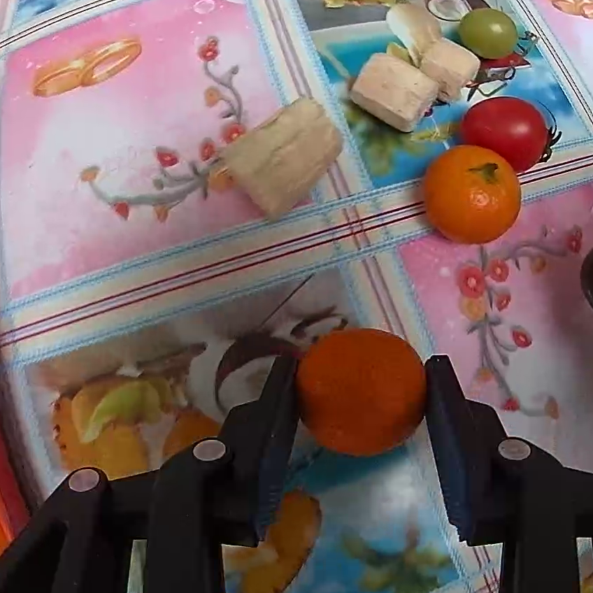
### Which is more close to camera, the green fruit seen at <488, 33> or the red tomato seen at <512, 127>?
red tomato

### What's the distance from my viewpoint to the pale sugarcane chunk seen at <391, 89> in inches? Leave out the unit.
5.8

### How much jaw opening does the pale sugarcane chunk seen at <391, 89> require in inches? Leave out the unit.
1.1

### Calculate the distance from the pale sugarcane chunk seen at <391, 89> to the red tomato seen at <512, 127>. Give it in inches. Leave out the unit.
1.8

